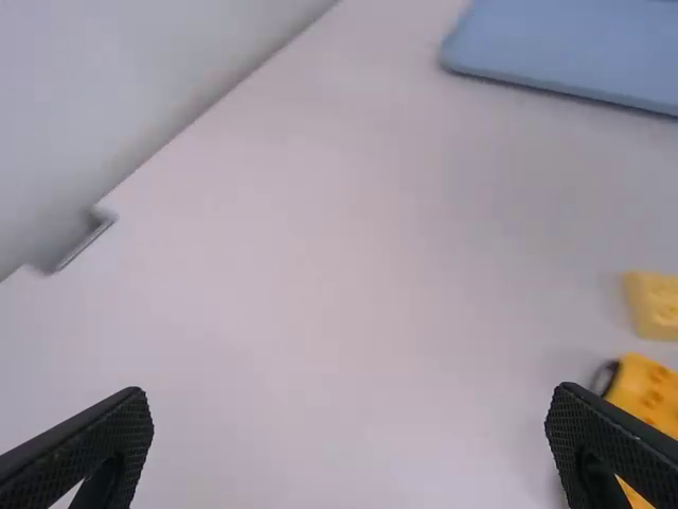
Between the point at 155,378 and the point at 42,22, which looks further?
the point at 42,22

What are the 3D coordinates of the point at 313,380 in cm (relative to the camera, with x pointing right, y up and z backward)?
(-2.1, -7.2, -24.4)

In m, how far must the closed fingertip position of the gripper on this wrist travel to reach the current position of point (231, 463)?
0.155

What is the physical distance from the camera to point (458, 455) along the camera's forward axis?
21.6cm

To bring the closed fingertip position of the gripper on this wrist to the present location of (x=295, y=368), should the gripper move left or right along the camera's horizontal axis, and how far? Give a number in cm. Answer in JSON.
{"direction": "left", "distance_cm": 3.2}

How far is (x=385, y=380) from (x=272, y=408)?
0.218 feet

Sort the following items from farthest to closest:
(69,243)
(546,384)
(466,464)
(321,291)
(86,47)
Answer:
1. (69,243)
2. (86,47)
3. (321,291)
4. (546,384)
5. (466,464)

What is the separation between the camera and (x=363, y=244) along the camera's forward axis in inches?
12.08

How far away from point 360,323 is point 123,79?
0.294m

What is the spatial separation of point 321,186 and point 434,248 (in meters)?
0.110

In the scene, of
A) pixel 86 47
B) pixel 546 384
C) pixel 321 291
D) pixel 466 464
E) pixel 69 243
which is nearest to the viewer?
pixel 466 464

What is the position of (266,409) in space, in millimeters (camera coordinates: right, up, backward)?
(-46, -86, -234)

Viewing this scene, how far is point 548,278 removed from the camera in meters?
0.284

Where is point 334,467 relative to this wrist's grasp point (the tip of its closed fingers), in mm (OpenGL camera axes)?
(-8, -74, -119)

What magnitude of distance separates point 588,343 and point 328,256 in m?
0.177

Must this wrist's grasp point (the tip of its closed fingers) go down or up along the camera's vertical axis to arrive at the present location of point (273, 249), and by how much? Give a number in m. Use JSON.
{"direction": "up", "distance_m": 0.041}

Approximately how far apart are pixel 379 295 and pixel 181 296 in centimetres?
13.6

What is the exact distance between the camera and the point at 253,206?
335mm

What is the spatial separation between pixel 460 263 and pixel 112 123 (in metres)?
0.314

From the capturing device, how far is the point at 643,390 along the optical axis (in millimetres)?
207

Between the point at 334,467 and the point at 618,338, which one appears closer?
the point at 334,467

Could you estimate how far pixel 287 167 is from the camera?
36.3 cm

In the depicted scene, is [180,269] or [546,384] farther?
[180,269]

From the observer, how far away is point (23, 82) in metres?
0.288

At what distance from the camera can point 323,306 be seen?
0.275 meters

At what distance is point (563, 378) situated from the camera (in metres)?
0.240

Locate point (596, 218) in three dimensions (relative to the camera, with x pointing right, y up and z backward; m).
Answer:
(0.191, 0.030, -0.315)
